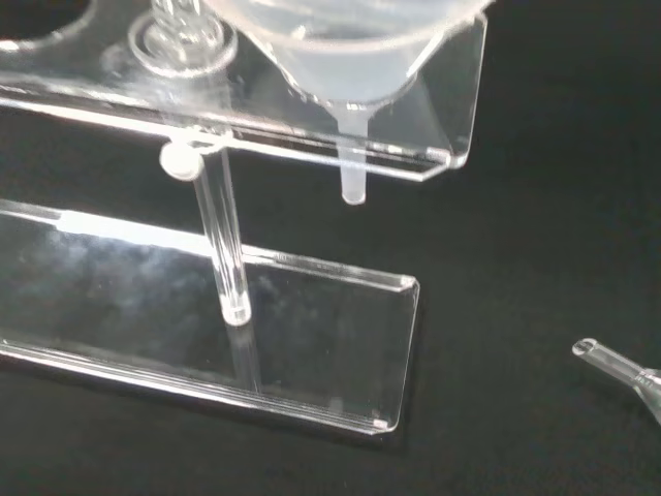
depth from camera for point (68, 381)
Give it in inches. Number only.
13.4
distance camera point (190, 274)
Give it in inches. Number only.
15.1
Point (441, 52) — depth? Give it in inches. Number only.
8.4
Now determine: point (158, 464) or point (149, 296), which is farther from the camera?
point (149, 296)
Camera distance of point (356, 129)? Give it in inches. Number only.
7.5
Camera distance of point (465, 363)? Give it in inches. Number only.
14.0
Distance, point (149, 296) to point (465, 363)? Give it in inches. Number only.
7.4
